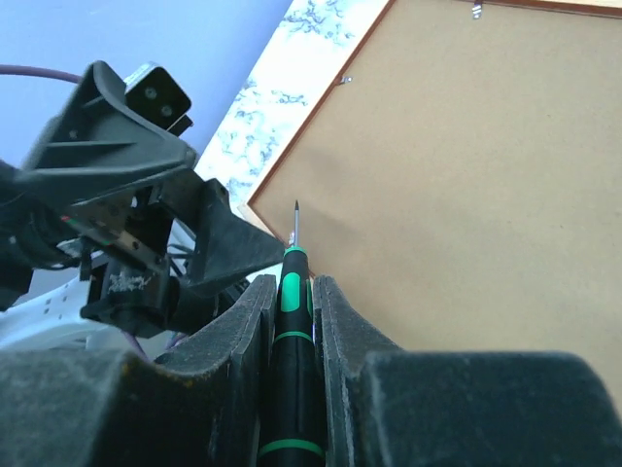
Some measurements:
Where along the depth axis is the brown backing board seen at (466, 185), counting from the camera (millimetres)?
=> 310
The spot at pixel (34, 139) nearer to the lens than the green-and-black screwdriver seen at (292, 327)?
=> no
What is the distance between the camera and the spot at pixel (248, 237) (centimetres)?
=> 26.4
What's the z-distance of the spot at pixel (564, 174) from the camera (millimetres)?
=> 266
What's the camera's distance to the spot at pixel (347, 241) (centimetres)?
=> 37.0
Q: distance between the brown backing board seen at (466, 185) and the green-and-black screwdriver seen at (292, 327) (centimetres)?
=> 24.6
